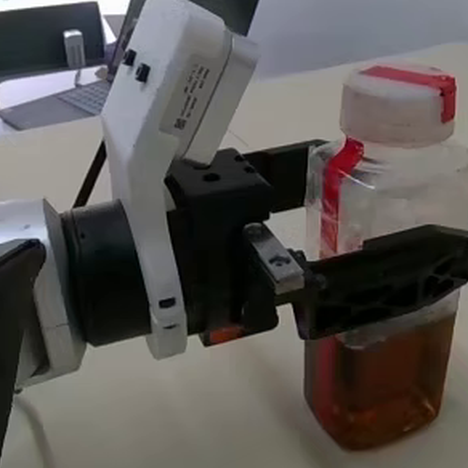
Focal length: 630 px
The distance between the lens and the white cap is 0.22 m.
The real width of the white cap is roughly 0.04 m.
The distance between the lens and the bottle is 0.23 m.
